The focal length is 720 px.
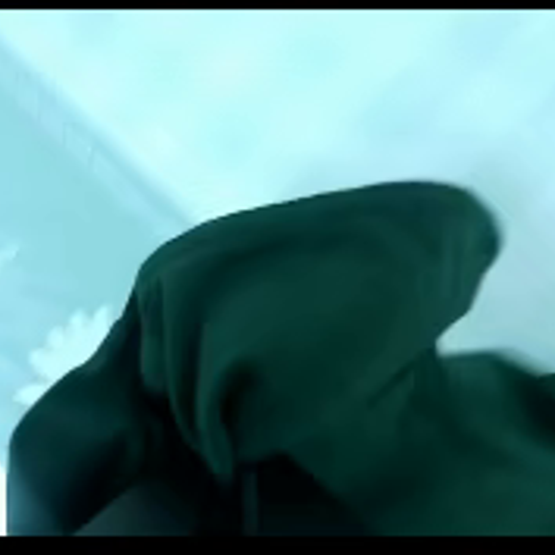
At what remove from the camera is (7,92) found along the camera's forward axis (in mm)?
578

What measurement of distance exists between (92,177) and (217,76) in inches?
4.58

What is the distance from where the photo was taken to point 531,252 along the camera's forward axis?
41.3 cm

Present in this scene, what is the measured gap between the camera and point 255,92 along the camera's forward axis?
0.502 m

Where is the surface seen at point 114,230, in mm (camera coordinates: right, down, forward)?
(-116, -34, 505)

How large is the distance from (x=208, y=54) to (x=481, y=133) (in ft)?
0.666

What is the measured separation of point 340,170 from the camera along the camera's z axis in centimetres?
46.4

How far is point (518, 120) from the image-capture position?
44.0 cm

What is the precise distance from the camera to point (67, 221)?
0.521 meters

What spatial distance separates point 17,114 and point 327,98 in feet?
0.839

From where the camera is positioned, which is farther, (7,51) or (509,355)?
(7,51)

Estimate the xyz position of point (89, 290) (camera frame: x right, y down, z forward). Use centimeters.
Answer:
(-13.2, 0.9, 49.7)

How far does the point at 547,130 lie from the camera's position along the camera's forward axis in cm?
43.3

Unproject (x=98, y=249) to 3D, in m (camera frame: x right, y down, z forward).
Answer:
(-0.127, -0.020, 0.505)

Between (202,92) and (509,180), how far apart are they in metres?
0.219

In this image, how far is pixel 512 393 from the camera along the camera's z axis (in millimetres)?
372

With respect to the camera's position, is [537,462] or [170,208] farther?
[170,208]

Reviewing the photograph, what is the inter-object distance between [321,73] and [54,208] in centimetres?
21.6

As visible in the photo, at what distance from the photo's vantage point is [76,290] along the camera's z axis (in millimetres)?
500

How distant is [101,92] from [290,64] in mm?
149

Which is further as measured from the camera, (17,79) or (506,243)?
(17,79)
